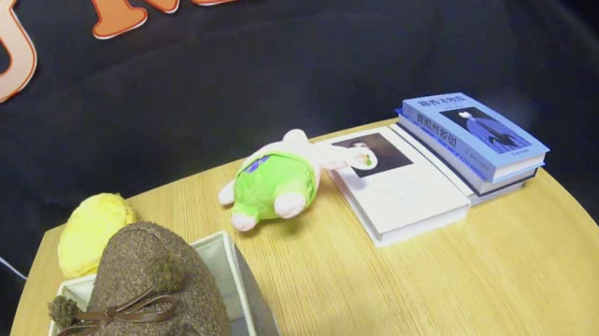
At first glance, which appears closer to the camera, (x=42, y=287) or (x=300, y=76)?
(x=42, y=287)

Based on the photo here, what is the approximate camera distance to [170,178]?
0.740 m

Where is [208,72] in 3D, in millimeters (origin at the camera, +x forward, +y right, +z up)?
(633, -182, 252)

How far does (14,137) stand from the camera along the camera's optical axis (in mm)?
526

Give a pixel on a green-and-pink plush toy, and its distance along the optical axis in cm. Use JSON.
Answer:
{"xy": [278, 184], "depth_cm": 40.9}

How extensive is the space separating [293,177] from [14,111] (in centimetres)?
68.9

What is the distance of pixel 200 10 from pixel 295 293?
63.6 cm

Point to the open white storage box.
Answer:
(249, 301)

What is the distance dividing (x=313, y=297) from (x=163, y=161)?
0.545m

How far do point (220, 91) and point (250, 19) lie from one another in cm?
20.8

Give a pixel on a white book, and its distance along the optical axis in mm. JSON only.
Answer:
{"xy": [399, 184], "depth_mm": 476}

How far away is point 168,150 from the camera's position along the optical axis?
0.700 metres

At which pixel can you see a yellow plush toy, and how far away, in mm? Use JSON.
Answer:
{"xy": [92, 231], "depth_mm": 395}

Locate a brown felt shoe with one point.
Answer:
(146, 310)

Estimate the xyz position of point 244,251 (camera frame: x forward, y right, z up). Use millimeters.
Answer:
(441, -82, -144)

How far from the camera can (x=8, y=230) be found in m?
0.626

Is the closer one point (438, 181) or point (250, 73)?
point (438, 181)

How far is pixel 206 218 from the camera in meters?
0.520

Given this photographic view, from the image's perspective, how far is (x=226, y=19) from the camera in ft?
1.902

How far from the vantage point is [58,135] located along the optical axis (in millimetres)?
578

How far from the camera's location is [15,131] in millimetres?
519
